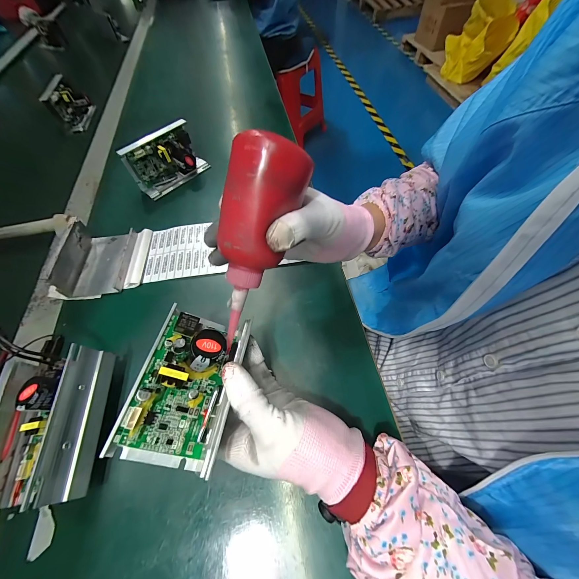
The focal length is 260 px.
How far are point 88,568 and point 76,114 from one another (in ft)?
2.901

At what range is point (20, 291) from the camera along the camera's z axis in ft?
1.605

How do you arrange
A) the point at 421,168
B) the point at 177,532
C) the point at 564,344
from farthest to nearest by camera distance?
the point at 421,168 > the point at 177,532 > the point at 564,344

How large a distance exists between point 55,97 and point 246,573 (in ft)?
3.114

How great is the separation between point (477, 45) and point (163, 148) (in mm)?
2295

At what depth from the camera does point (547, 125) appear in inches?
6.72

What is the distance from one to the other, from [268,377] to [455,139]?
309 millimetres

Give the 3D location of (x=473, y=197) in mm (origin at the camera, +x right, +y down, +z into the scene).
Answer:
(169, -84, 234)

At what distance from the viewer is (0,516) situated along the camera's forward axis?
0.804 feet

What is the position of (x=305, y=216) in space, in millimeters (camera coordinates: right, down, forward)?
(13, -59, 204)

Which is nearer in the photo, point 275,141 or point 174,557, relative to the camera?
point 275,141

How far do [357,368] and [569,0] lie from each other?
32.3cm

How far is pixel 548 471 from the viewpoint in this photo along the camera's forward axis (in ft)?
0.557

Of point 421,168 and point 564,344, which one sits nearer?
point 564,344

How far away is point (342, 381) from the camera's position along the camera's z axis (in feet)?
0.943

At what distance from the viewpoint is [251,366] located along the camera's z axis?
0.246m

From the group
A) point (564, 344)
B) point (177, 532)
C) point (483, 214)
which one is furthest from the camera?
point (177, 532)

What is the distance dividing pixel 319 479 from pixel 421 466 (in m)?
0.098

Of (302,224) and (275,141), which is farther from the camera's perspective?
(302,224)

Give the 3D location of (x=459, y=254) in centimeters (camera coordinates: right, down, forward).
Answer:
(15.3, -3.2, 23.1)

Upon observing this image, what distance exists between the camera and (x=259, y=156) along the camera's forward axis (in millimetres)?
172

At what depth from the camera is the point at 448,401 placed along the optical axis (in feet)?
0.885

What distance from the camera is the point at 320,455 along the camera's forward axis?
189 mm
